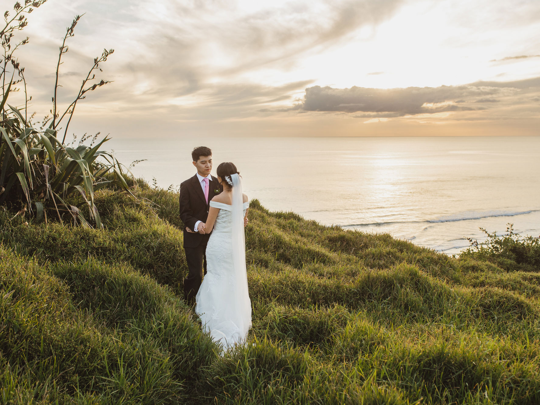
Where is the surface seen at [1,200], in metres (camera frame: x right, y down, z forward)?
(-4.61, -0.04, 5.52)

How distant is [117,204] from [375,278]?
18.1 ft

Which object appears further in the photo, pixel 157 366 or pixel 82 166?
pixel 82 166

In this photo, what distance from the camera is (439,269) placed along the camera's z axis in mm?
7753

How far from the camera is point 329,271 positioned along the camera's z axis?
6.75m

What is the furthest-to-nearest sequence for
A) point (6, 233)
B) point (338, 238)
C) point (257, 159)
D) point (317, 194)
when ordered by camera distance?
point (257, 159) → point (317, 194) → point (338, 238) → point (6, 233)

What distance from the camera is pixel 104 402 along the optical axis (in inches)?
94.0

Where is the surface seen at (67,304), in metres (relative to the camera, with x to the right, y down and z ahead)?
(-2.15, 1.08, 3.43)

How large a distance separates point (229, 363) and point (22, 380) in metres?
1.60

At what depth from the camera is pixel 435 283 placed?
5477 mm

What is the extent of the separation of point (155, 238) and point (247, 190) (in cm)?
2505

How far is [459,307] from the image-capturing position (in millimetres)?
4892

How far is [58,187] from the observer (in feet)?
19.8

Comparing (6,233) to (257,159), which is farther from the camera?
(257,159)

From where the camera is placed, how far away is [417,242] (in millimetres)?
15000

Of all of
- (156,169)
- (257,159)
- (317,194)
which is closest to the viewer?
(317,194)

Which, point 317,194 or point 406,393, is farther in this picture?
point 317,194

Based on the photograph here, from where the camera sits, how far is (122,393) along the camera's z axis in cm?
256

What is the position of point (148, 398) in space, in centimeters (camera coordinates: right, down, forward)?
(-97, 156, 259)

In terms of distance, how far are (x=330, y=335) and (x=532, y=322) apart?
9.57 feet

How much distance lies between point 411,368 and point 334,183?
35.0m

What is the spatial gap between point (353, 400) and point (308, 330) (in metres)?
1.51

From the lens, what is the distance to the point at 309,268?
6957 millimetres
